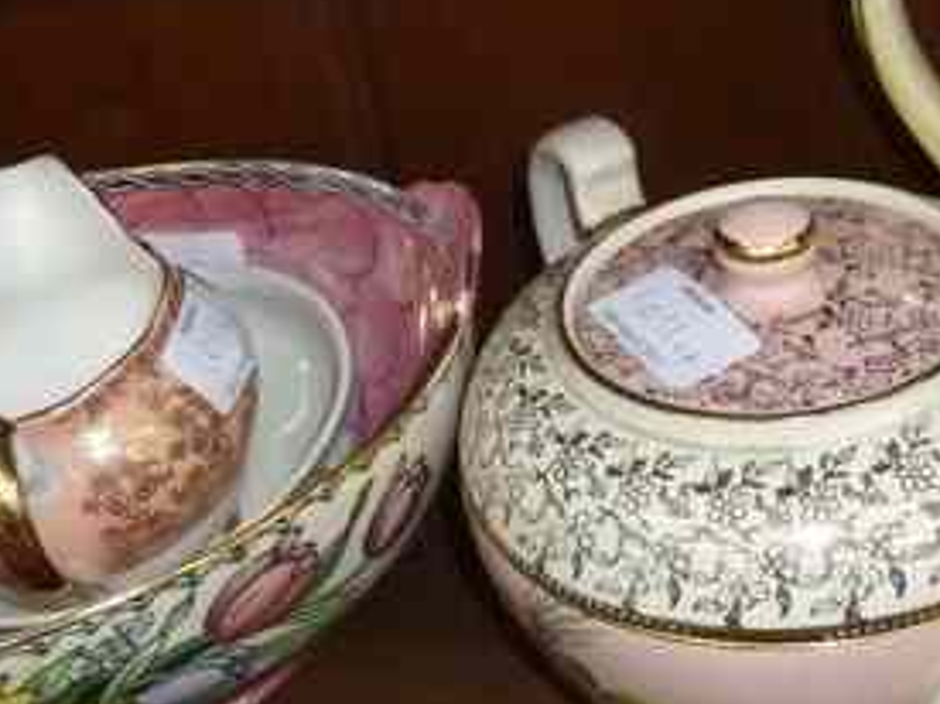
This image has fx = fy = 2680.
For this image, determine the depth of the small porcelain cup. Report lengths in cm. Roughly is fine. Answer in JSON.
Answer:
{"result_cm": 64}
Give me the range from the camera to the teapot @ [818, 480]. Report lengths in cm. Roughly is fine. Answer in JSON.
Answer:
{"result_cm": 55}
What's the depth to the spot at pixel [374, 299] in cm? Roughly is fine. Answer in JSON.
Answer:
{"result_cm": 70}
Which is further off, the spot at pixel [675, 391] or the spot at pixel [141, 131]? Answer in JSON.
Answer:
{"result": "spot at pixel [141, 131]"}
